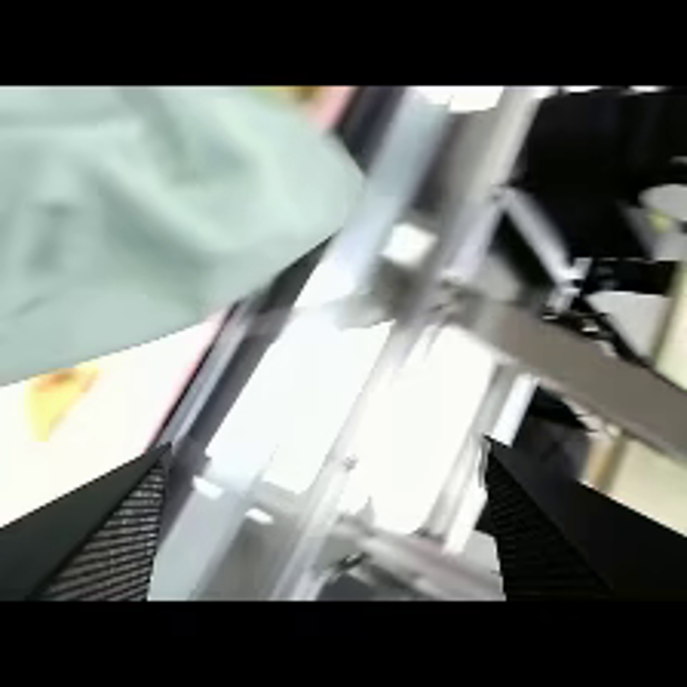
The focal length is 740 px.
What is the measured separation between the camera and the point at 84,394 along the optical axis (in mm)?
382

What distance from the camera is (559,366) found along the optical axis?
1.453ft

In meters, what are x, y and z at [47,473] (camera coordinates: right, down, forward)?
(-0.138, 0.060, 0.374)

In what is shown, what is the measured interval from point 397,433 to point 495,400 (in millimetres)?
122

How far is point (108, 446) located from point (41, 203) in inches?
5.15

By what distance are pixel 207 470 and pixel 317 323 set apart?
0.331 meters

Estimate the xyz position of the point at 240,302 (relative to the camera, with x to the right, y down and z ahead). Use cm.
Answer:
(-4.7, -3.2, 44.0)

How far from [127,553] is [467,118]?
521 mm

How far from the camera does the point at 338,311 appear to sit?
0.486 m

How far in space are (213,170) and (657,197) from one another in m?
0.330

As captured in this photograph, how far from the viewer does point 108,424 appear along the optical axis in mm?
395

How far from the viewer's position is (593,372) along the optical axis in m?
0.430

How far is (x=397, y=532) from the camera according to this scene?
54.3 cm

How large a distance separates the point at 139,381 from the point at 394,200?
0.729ft

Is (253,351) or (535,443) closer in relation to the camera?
(253,351)

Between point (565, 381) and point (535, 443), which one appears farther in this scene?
point (535, 443)

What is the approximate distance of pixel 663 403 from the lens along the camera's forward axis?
40.0 cm

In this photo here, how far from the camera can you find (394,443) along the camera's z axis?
533mm

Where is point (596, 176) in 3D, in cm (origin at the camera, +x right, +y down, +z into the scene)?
(20.6, -13.4, 54.9)

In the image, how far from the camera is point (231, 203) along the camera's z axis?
0.422 meters

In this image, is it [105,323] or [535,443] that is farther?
[535,443]
